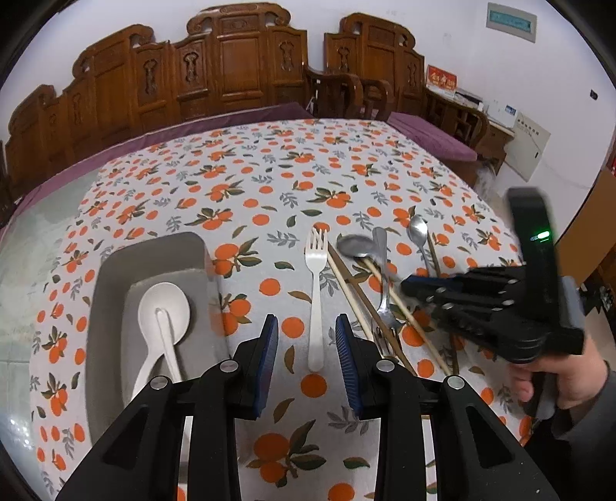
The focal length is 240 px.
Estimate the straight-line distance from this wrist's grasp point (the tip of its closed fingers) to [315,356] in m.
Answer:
0.079

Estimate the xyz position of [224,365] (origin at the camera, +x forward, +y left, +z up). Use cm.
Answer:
(7.8, 3.1, -3.8)

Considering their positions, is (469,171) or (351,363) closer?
(351,363)

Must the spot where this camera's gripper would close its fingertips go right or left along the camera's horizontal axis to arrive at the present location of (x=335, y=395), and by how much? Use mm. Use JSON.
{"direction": "right", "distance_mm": 23}

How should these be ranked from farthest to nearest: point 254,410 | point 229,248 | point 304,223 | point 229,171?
point 229,171 > point 304,223 > point 229,248 > point 254,410

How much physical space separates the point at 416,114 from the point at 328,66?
67.3 cm

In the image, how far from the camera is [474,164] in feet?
3.029

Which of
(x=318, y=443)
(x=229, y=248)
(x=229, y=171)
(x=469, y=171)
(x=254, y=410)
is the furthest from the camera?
(x=469, y=171)

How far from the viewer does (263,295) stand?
23.0 cm

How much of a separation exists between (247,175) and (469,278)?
0.350m

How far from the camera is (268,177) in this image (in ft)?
1.197

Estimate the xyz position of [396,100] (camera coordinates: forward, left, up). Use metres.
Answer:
(1.154, -0.555, 1.009)

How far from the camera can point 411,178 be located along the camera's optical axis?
0.406 metres

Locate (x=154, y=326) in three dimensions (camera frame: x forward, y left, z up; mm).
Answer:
(177, 139, -58)

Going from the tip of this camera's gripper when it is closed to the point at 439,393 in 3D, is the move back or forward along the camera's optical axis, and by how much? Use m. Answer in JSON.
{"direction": "back", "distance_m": 0.064}

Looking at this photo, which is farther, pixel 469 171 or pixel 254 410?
pixel 469 171

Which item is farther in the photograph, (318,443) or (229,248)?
(229,248)

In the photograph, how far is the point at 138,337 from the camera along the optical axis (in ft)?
0.597

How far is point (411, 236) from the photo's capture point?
29.2 cm

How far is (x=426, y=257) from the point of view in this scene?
27.8 cm

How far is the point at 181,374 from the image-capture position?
166 mm

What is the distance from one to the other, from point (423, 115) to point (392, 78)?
330 mm

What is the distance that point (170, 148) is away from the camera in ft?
1.484

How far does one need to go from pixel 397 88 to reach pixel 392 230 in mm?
1381

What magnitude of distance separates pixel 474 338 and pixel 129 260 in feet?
1.025

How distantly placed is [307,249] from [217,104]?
3.622ft

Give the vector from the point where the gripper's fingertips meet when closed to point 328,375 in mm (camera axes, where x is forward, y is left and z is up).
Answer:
(54, -18, -62)
